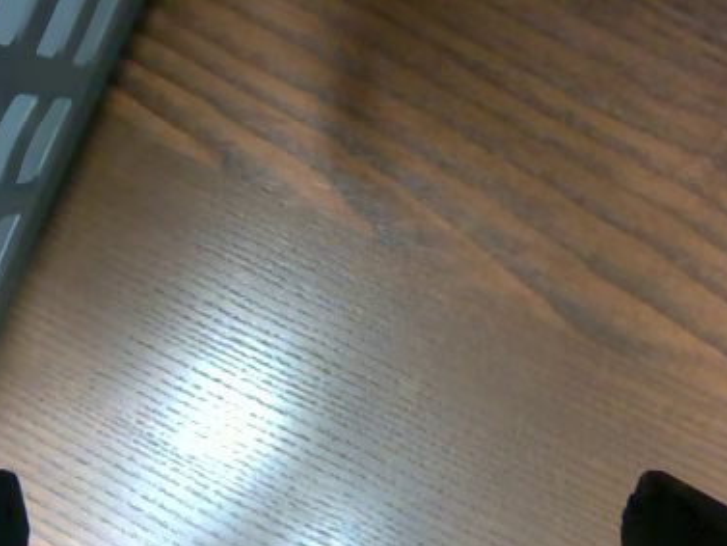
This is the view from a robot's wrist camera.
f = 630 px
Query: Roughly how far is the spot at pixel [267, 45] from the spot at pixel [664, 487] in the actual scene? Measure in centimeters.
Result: 17.9cm
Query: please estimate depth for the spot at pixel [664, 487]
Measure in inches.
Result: 3.5in
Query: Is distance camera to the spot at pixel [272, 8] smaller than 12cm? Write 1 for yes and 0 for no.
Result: 0
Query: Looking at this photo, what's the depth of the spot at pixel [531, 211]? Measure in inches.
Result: 8.6in
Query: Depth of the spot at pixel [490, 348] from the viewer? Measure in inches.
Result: 8.9in
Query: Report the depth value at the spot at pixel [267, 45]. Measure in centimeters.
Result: 21.2cm
